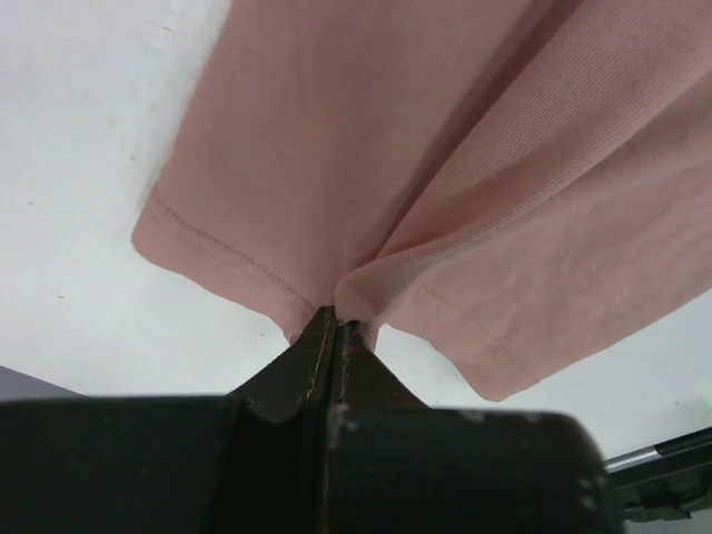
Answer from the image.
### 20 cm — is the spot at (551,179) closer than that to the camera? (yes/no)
Yes.

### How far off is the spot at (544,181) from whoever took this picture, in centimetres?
Around 12.6 cm.

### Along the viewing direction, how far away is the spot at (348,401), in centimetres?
7.5 cm or so.

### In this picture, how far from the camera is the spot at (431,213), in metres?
I'd estimate 0.141 m.

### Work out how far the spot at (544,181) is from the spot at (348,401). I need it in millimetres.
90 mm or so.

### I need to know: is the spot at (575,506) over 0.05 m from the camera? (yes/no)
No.

